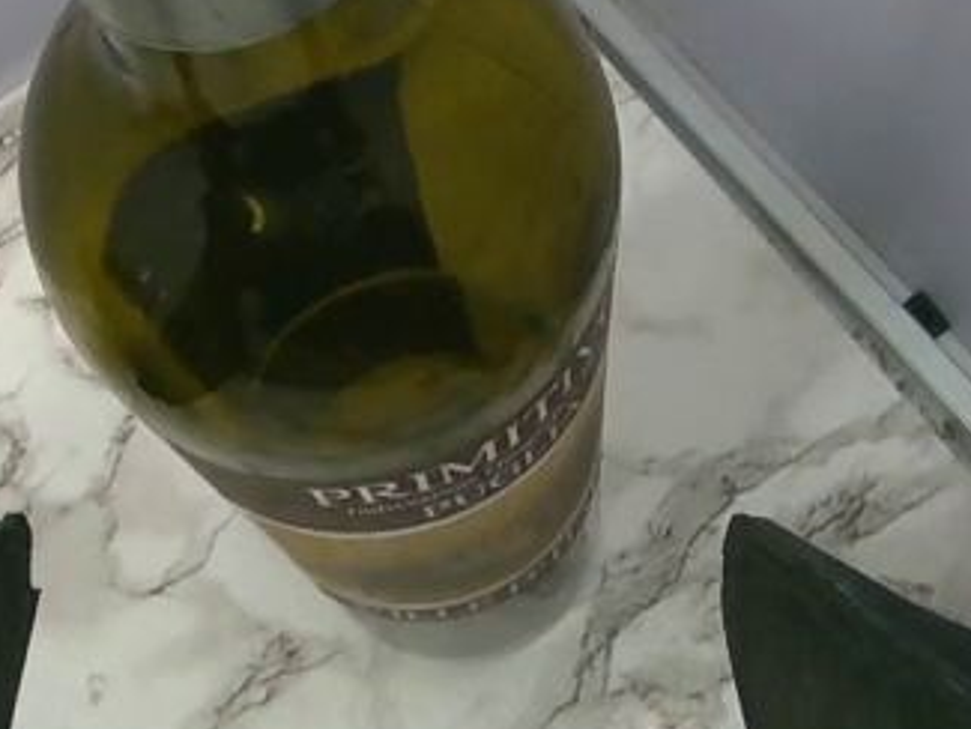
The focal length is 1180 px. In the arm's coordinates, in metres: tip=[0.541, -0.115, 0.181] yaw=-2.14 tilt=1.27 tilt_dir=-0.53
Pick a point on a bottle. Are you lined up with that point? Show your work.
Bottle: pixel (321, 174)
Spot straight below the gripper: (485, 721)
Offset right in the picture ≈ 0.003 m
Offset up in the picture ≈ 0.025 m
Picture right, in the arm's axes = (cos(yaw), sin(yaw)) = (cos(-2.14), sin(-2.14)) = (-0.539, -0.842)
Picture up, in the arm's axes = (-sin(yaw), cos(yaw)) = (0.842, -0.539)
Move = offset right * picture right + offset up * picture up = 0.003 * (-0.539, -0.842) + 0.025 * (0.842, -0.539) = (0.019, -0.016) m
Goal = tip + move = (0.541, -0.115) + (0.019, -0.016) = (0.560, -0.131) m
Distance to move = sqrt(0.019^2 + (-0.016)^2) = 0.025 m
Lined up (within 0.02 m)? 0.025 >= 0.02, so no
